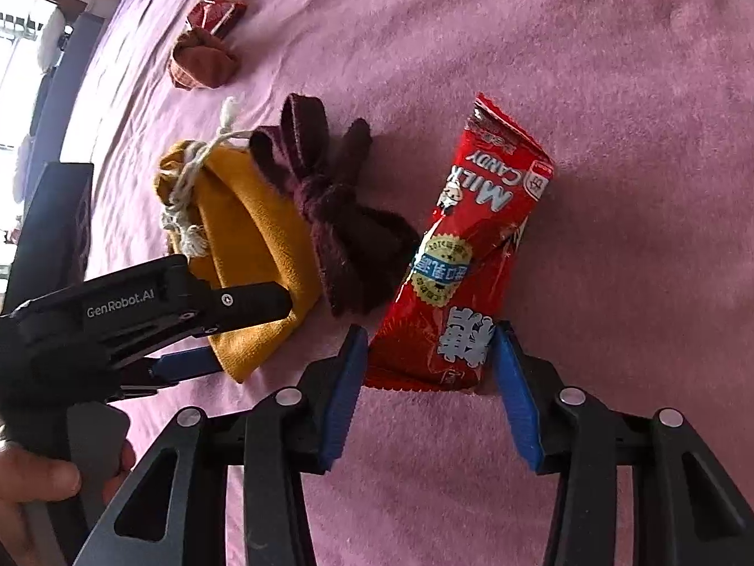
Any idea how wide the red snack packet at x=431, y=340 is? Answer in metres. Tell me briefly. The width of the red snack packet at x=431, y=340 is 0.03 meters.
I'd like the distance from the camera to the plush pink blanket at x=641, y=15. Answer in metres. Tell me briefly. Looking through the camera, the plush pink blanket at x=641, y=15 is about 0.11 meters away.
